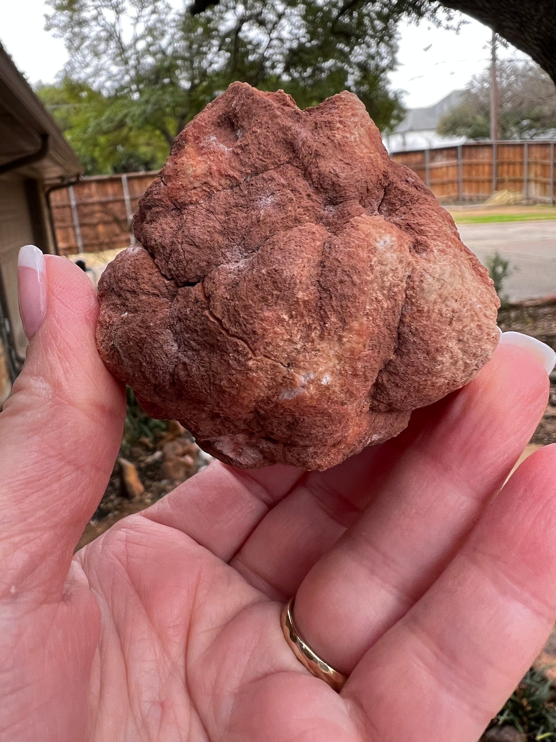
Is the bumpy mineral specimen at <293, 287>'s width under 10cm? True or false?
true
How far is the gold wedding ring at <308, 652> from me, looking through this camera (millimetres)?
around 152mm
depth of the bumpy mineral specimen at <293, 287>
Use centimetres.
around 13.8cm
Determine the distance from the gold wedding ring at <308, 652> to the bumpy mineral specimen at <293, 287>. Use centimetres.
around 7.2cm
